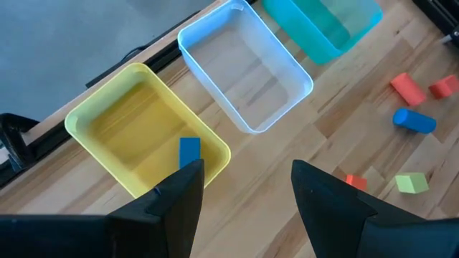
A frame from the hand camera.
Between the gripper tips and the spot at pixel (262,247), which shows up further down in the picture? The spot at pixel (262,247)
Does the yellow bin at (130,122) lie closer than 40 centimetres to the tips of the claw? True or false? True
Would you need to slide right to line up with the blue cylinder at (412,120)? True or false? True
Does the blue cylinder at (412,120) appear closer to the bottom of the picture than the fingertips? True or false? False
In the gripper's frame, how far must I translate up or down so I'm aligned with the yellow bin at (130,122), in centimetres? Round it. Down: 5 centimetres
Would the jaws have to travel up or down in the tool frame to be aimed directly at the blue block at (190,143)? Down
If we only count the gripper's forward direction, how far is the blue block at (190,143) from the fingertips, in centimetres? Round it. Around 21 centimetres
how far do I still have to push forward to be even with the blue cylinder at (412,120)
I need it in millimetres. Around 295 millimetres
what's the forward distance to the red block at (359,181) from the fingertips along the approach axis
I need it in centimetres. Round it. Around 24 centimetres
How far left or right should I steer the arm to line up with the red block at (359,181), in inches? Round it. Right: 8 inches
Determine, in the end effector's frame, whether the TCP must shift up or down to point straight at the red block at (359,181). Down
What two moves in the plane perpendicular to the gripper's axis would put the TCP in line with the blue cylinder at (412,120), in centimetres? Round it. Right: 31 centimetres, down: 7 centimetres
